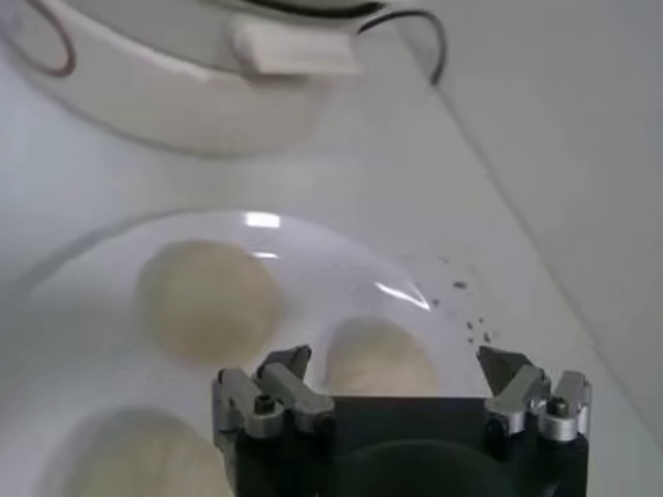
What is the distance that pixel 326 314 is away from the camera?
0.326m

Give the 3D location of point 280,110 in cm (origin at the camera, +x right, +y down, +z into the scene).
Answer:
(-4.1, -11.3, 36.9)

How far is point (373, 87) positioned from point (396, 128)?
5.6 cm

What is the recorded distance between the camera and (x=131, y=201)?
321 mm

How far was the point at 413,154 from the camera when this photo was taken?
443 millimetres

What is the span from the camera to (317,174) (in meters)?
0.389

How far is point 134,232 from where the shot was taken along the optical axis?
0.284m

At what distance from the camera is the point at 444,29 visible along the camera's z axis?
58.5cm

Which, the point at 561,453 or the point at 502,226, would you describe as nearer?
the point at 561,453

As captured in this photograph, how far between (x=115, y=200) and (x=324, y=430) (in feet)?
0.799

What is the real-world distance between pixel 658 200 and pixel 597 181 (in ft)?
0.218

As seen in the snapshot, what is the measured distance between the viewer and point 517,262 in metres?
0.429

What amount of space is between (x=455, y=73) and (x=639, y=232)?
283 millimetres

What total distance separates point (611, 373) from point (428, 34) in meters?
0.452

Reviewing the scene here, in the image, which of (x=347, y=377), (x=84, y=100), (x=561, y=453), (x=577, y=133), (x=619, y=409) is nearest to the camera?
(x=561, y=453)

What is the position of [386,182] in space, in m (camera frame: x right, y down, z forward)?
(0.053, -0.061, 0.413)

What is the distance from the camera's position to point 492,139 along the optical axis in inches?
19.84

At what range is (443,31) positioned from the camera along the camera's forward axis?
1.891ft

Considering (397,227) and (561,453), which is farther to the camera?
(397,227)

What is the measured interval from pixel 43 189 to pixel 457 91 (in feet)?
1.409

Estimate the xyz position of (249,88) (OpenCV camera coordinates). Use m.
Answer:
(-0.059, -0.117, 0.330)

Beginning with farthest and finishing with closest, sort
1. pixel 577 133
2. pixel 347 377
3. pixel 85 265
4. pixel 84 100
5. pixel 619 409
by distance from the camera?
pixel 577 133
pixel 619 409
pixel 84 100
pixel 347 377
pixel 85 265

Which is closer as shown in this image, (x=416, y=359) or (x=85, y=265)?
(x=85, y=265)
